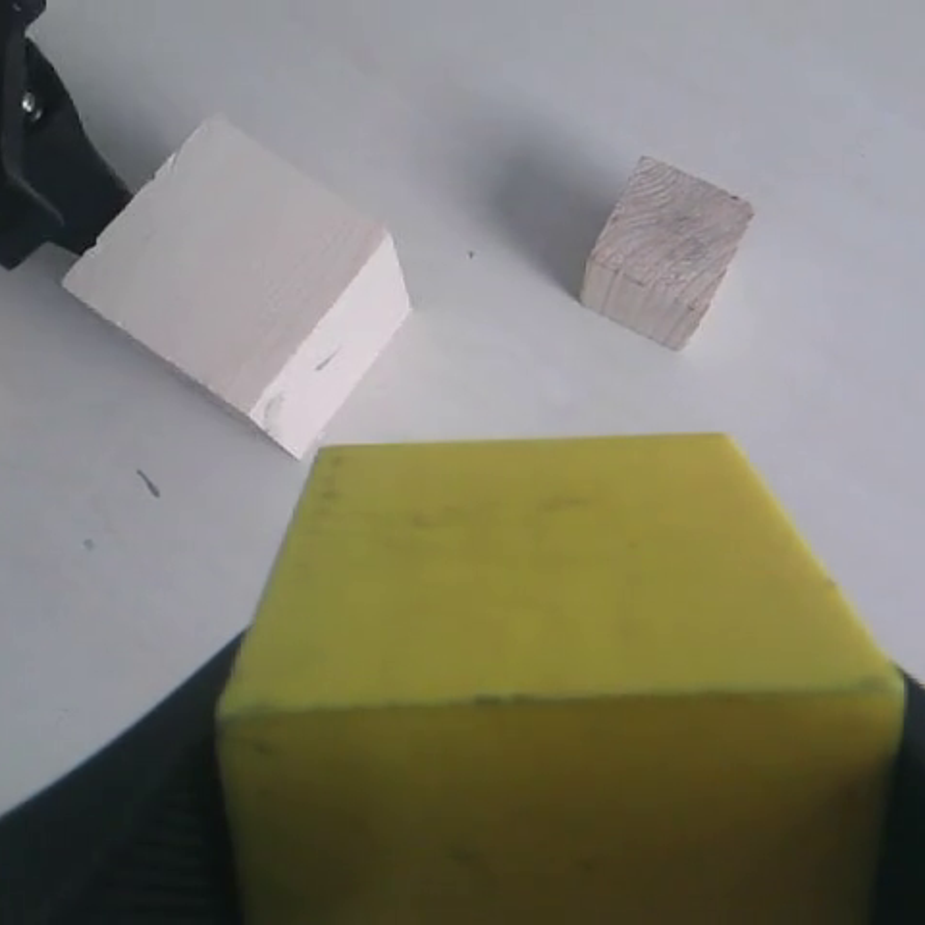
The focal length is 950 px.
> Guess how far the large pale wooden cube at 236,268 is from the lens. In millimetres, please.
about 324 mm
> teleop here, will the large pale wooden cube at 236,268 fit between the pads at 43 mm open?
no
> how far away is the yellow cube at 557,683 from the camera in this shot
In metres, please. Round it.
about 0.08 m
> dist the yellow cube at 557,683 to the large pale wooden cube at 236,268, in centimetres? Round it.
about 28 cm
